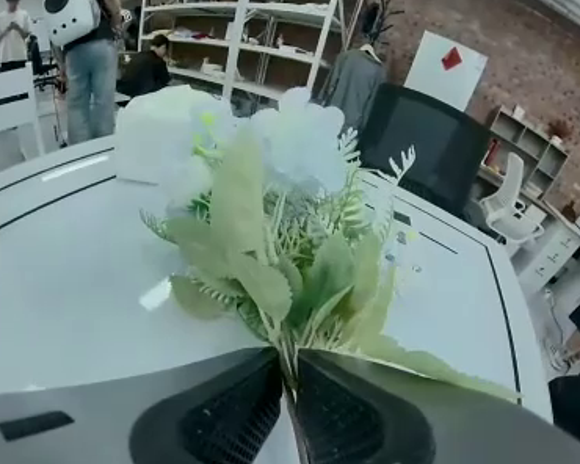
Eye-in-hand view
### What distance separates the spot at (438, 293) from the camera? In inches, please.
7.5 inches.

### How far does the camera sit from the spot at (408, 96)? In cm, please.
79.3 centimeters.

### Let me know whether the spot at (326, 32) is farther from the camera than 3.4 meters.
No.

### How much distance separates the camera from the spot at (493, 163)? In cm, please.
188.0 centimeters.

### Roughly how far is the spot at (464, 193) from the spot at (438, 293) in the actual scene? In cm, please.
81.2 centimeters.

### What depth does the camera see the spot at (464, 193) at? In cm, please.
77.4 centimeters.

